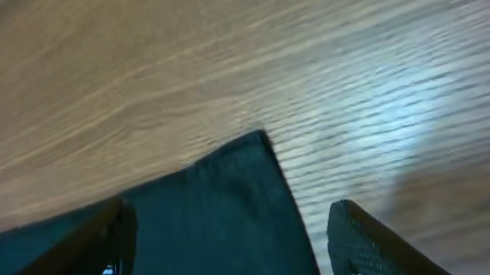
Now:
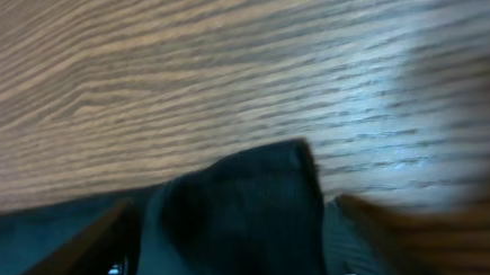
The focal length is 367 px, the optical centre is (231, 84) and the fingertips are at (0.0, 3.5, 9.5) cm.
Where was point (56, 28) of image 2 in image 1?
[112, 86]
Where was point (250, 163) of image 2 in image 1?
[237, 145]
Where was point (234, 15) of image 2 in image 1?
[223, 72]
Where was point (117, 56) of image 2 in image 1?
[156, 99]
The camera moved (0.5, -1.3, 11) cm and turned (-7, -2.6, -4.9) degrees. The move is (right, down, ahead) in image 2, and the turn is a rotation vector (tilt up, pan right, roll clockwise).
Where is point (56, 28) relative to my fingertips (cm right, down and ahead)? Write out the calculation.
In image 1: (112, 86)
Lens distortion: small
Corrected for the turn = (112, 86) rotated by (7, 2.6, 4.9) degrees = (131, 32)
Parallax in x = 131 - 56 = 75 px
Pixels from centre = 131 - 231 = -100 px
Depth = (focal length * move right - pixels from centre * move ahead) / parallax = (367 * 0.5 - (-100) * 11) / 75 = (183.5 - (-1100)) / 75 = 1283.5 / 75 = 17.1 cm
Right of the camera = (x - centre x) * depth / focal length = (56 - 231) * 17.1 / 367 = -8.2 cm
Down from the camera = (y - centre y) * depth / focal length = (28 - 84) * 17.1 / 367 = -2.6 cm
Offset = (right, down, depth) - fingertips = (-8.2, -2.6, 17.1) - (0.0, 3.5, 9.5) = (-8.2, -6.1, 7.6) cm
Between the fingers? no
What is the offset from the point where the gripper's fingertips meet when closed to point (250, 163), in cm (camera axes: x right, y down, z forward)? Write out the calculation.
In image 1: (237, 145)
Lens distortion: small
Corrected for the turn = (237, 145) rotated by (7, 2.6, 4.9) degrees = (250, 101)
Parallax in y = 101 - 163 = -62 px
Pixels from centre = 101 - 84 = 17 px
Depth = (focal length * move down - pixels from centre * move ahead) / parallax = (367 * (-1.3) - 17 * 11) / (-62) = (-477.1 - 187) / (-62) = -664.1 / (-62) = 10.7 cm
Right of the camera = (x - centre x) * depth / focal length = (250 - 231) * 10.7 / 367 = 0.6 cm
Down from the camera = (y - centre y) * depth / focal length = (163 - 84) * 10.7 / 367 = 2.3 cm
Offset = (right, down, depth) - fingertips = (0.6, 2.3, 10.7) - (0.0, 3.5, 9.5) = (0.6, -1.2, 1.2) cm
Between the fingers? no
